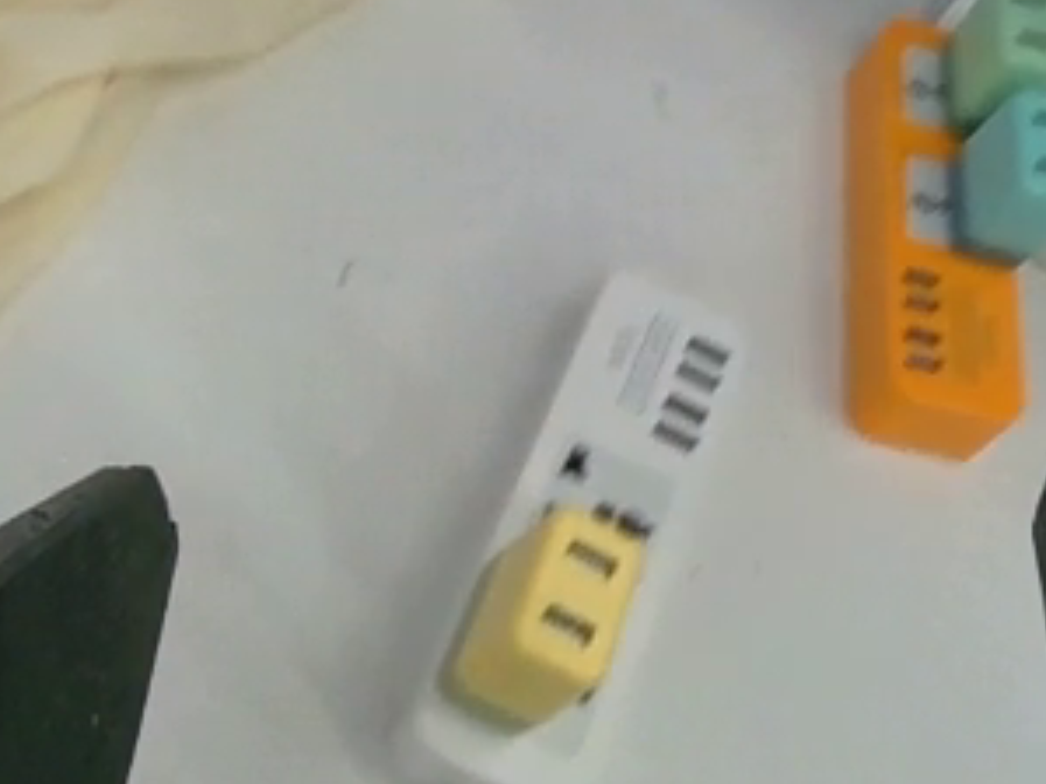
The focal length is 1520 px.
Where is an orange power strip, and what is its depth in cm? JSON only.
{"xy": [932, 302], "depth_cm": 48.6}
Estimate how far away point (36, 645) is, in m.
0.113
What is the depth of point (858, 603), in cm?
45.9
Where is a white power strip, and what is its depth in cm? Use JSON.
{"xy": [634, 432], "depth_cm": 42.5}
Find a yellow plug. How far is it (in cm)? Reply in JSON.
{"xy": [540, 635], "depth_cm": 33.6}
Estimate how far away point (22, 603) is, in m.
0.111
